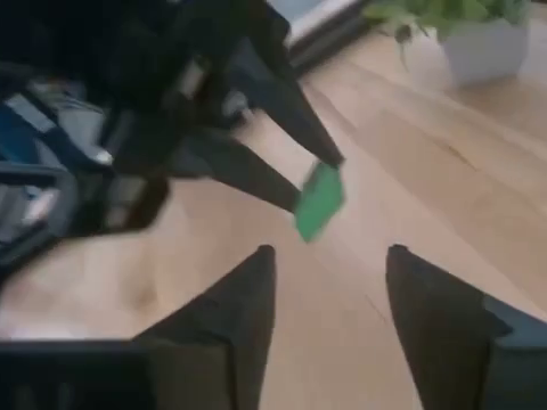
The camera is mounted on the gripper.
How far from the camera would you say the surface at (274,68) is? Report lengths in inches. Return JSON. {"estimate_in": 5.7}
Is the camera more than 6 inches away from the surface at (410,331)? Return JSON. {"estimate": false}
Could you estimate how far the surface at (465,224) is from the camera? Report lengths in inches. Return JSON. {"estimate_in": 9.6}
